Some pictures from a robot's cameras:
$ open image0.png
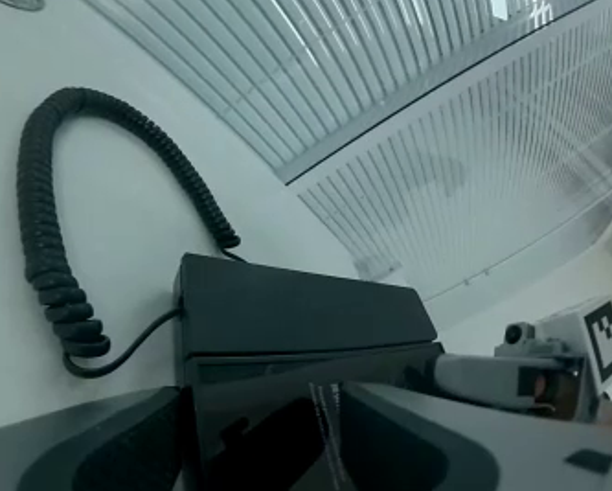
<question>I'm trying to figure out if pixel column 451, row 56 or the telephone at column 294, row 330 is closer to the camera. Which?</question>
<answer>The telephone at column 294, row 330.</answer>
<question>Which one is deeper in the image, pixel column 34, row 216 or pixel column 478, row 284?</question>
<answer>Pixel column 478, row 284.</answer>
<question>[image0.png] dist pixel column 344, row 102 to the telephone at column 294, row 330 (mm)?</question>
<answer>412 millimeters.</answer>
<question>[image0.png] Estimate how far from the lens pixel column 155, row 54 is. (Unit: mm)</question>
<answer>276 millimeters.</answer>
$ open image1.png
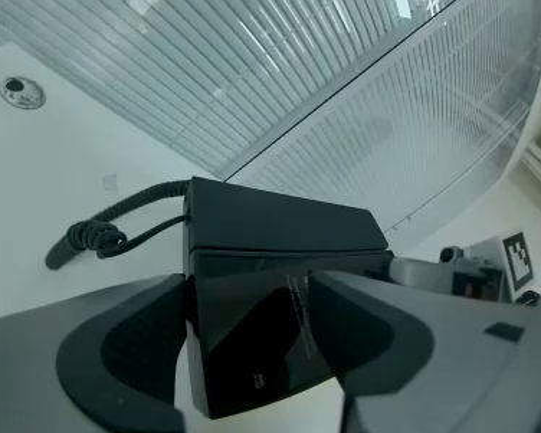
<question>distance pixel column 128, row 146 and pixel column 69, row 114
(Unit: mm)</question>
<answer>106 millimeters.</answer>
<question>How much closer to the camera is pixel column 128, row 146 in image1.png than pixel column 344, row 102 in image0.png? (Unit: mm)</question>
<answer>129 millimeters.</answer>
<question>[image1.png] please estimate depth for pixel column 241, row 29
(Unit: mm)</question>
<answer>285 millimeters.</answer>
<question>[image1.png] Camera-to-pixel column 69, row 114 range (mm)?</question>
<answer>208 millimeters.</answer>
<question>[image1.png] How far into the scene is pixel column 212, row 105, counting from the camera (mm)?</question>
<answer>392 millimeters.</answer>
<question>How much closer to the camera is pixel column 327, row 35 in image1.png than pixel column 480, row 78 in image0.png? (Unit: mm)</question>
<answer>70 millimeters.</answer>
